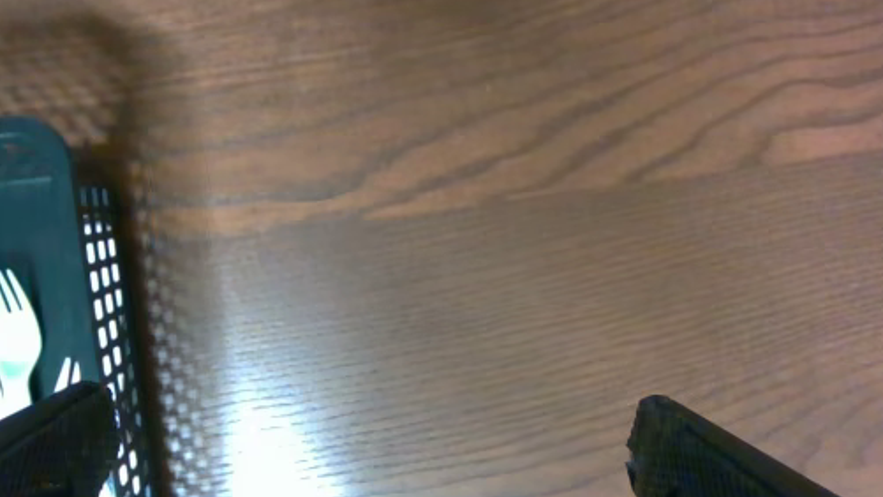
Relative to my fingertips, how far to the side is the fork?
About 18.2 cm to the left.
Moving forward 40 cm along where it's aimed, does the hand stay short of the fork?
no
